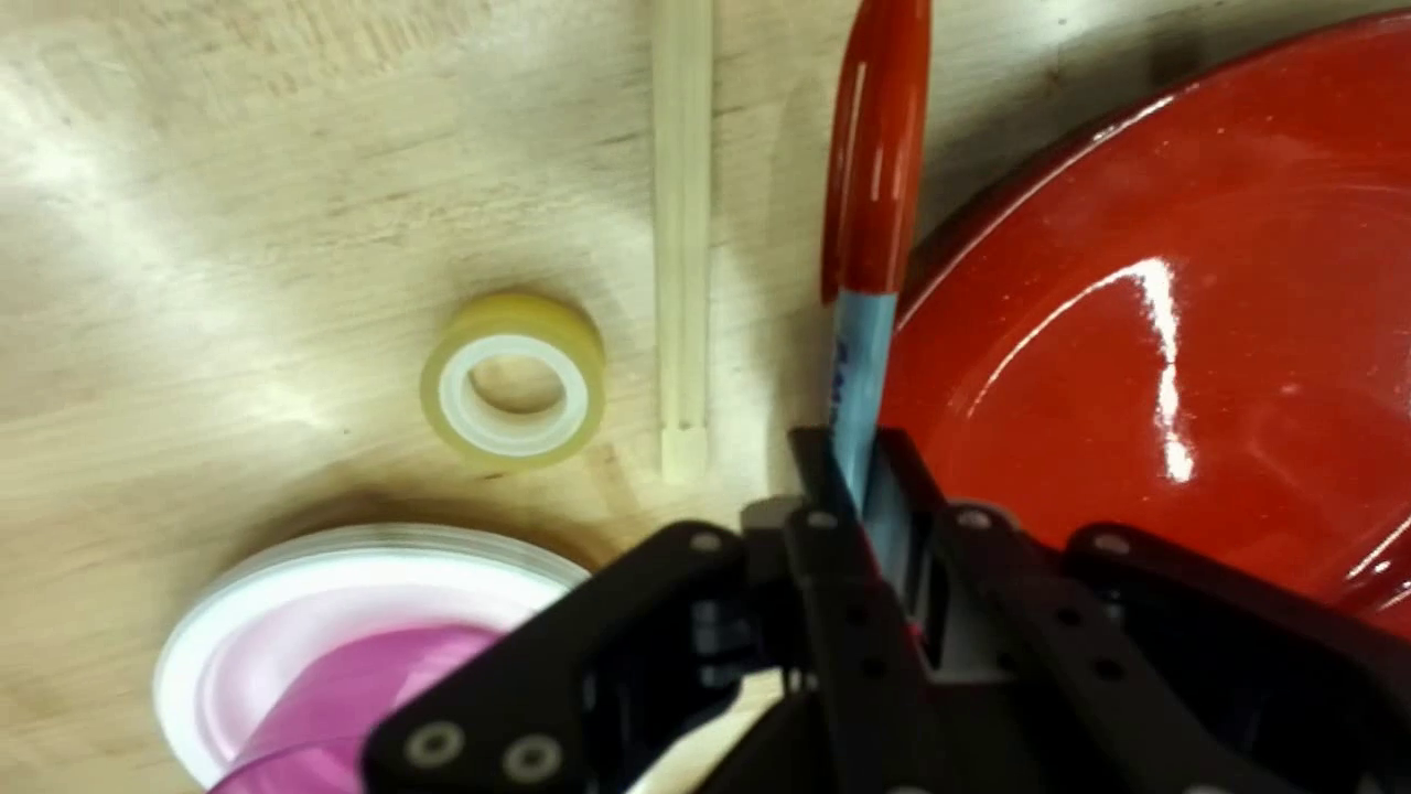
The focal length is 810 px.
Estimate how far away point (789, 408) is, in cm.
22.7
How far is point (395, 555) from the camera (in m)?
0.217
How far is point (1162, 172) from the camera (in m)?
0.187
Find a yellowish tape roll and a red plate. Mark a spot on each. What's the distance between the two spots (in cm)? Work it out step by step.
Yellowish tape roll: at (512, 323), depth ≈ 19.3 cm
Red plate: at (1149, 378), depth ≈ 22.3 cm
Difference in the image plane ≈ 16.9 cm
Depth difference = 22.3 - 19.3 = 3.0 cm
Distance = sqrt(difference in the image plane^2 + depth difference^2) = sqrt(16.9^2 + 3.0^2) = 17.2 cm
